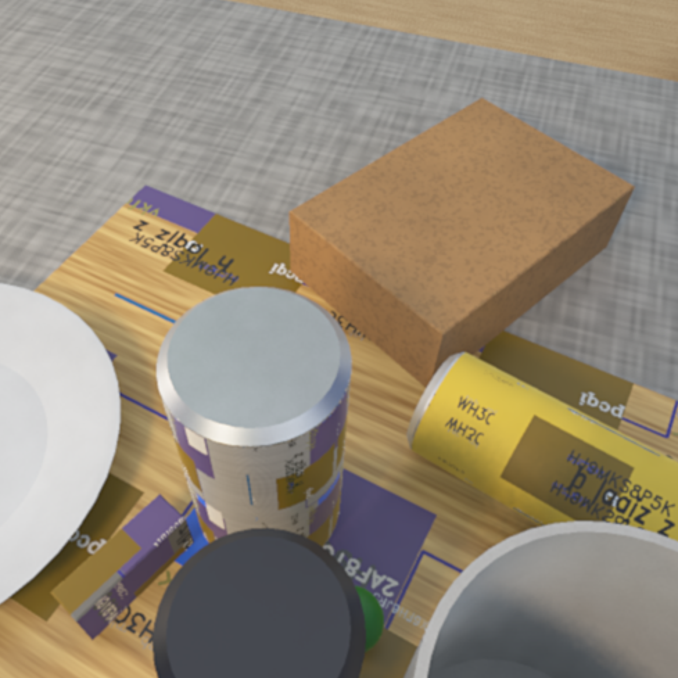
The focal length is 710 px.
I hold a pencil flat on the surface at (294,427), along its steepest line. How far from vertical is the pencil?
45°

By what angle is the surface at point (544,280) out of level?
90°

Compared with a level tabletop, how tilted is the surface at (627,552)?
90°

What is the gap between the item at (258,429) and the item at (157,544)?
5 millimetres

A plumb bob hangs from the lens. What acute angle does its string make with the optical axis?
37°

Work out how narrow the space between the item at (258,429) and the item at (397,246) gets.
70 millimetres

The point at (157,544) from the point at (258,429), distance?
105 millimetres

